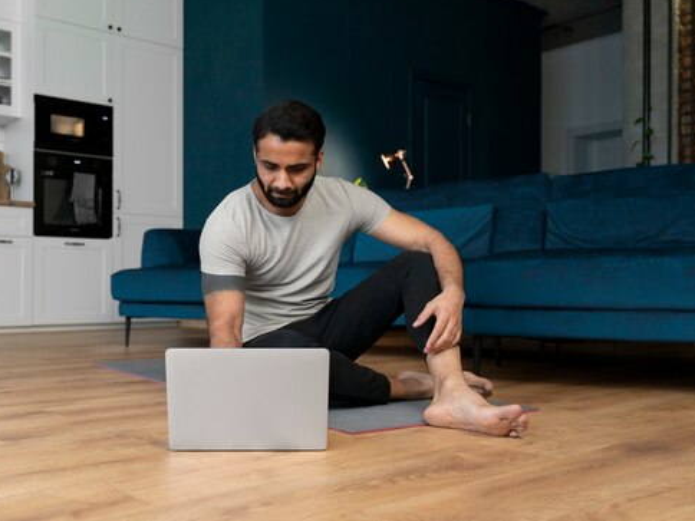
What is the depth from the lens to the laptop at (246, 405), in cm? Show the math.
Opposite edges: (166, 399), (328, 399)
Actual span across the line of sight ~ 31.8 cm
Span in pixels = 328 - 166 = 162 px
Focal length ~ 810 px
Depth = focal length * actual span / span in pixels = 810 * 31.8 / 162 = 159.0 cm
